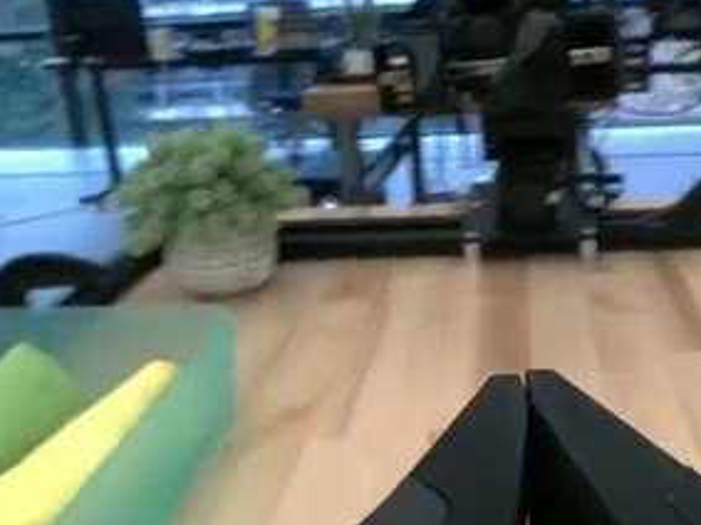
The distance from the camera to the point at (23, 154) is 4.362 m.
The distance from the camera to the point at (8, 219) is 3.940 m.
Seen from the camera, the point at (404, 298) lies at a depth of 0.674 m.
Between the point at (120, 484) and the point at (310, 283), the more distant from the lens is the point at (310, 283).
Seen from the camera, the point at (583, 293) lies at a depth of 0.648 m.
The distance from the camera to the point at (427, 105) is 0.548 m.
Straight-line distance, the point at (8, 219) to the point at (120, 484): 3.889 m.
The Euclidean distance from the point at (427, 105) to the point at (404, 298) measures 0.186 m.
